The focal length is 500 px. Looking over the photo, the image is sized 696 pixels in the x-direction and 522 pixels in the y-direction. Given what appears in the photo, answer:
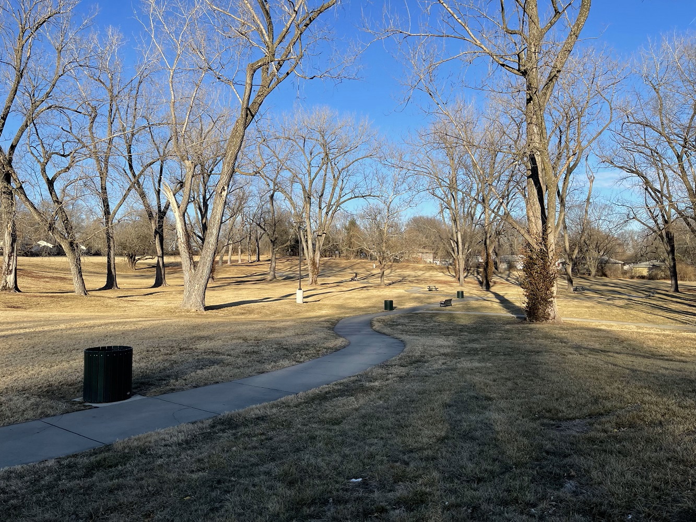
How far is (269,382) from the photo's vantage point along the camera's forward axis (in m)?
8.27

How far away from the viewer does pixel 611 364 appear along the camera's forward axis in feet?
29.9

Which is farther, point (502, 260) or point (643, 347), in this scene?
point (502, 260)

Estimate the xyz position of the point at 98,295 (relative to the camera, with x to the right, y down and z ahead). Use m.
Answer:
(-14.64, 2.04, 29.41)

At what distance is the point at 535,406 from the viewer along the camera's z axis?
6.09 metres

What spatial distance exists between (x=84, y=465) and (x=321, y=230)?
125 feet

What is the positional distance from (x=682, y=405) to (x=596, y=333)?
9776 mm

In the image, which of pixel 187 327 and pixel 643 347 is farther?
pixel 187 327

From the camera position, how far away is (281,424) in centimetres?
582

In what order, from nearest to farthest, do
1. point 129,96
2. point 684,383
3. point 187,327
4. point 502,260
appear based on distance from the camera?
point 684,383 < point 187,327 < point 129,96 < point 502,260

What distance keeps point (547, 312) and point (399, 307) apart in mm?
11210

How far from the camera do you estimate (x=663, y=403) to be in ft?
19.3

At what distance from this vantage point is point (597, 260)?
63.9 meters

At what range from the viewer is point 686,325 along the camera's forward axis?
61.3 feet

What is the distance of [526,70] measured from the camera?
15656 millimetres

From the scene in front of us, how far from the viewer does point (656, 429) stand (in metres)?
4.91

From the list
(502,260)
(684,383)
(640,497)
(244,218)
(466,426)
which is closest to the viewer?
(640,497)

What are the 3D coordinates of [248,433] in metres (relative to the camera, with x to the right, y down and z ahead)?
(-1.09, 1.89, 5.49)

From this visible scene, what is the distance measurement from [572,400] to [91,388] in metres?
6.45

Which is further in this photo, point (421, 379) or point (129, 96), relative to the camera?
point (129, 96)

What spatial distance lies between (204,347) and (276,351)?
1.62m

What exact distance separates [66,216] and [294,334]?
18.6 metres

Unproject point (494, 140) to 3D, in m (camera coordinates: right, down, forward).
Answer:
(7.57, -6.26, 25.92)
